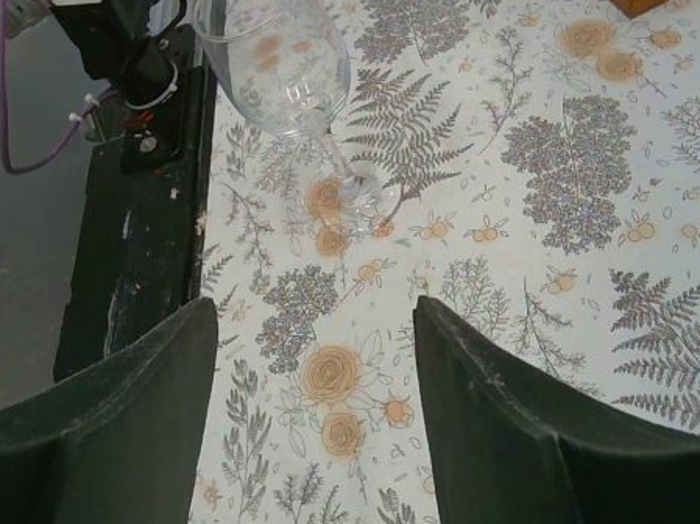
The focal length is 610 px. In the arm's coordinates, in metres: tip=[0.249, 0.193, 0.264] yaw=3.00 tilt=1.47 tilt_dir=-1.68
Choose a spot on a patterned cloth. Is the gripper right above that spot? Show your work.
Patterned cloth: at (608, 172)
Spot straight below the gripper: (474, 501)
Gap right in the picture ≈ 0.119 m
Gap up in the picture ≈ 0.200 m
Picture right, in the arm's axes = (cos(yaw), sin(yaw)) = (cos(3.00), sin(3.00)) = (-0.990, 0.141)
Picture up, in the arm's axes = (-sin(yaw), cos(yaw)) = (-0.141, -0.990)
Move = gap right × picture right + gap up × picture up = 0.119 × (-0.990, 0.141) + 0.200 × (-0.141, -0.990) = (-0.146, -0.181) m
Target = tip + move = (0.249, 0.193) + (-0.146, -0.181) = (0.103, 0.012) m
Length of the move = √((-0.146)² + (-0.181)²) = 0.233 m
Lined up (within 0.02 m)? 0.233 ≥ 0.02, so no
